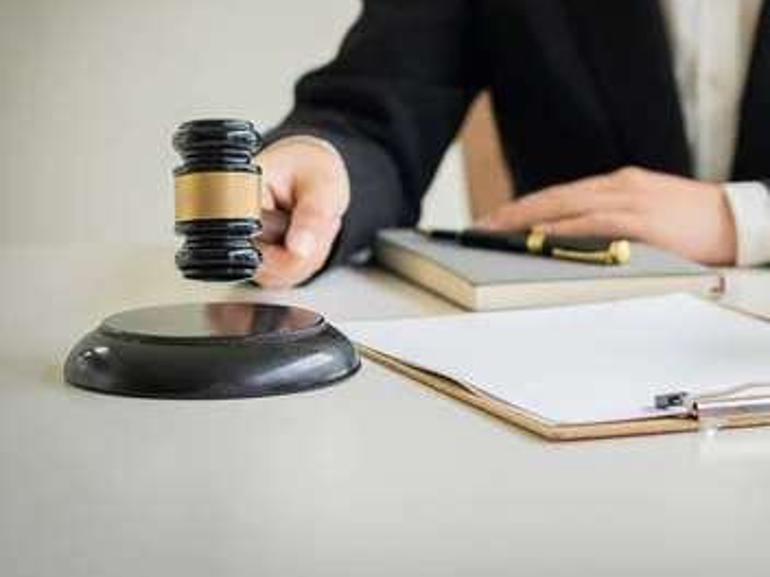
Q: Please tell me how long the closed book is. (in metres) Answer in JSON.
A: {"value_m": 0.20}
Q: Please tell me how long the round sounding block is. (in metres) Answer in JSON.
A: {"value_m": 0.13}
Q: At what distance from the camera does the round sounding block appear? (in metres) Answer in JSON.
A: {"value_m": 1.09}
